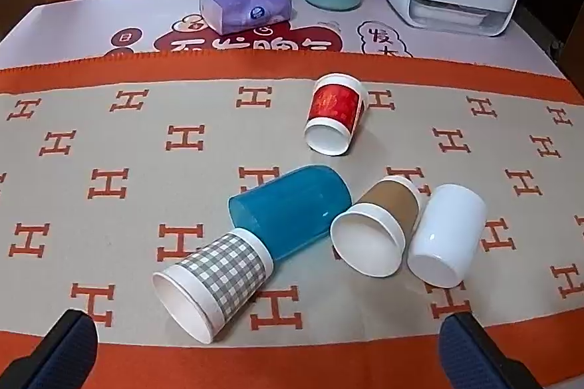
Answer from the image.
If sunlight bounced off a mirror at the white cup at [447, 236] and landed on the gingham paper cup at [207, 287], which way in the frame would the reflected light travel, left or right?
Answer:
left
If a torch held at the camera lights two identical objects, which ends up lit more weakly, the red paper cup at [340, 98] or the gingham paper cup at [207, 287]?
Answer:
the red paper cup
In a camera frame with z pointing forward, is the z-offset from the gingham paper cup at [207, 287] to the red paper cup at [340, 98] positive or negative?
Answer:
positive
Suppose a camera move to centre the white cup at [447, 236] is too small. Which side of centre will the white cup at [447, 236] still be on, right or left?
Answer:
right
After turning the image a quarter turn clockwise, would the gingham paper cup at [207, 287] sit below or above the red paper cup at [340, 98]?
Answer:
above
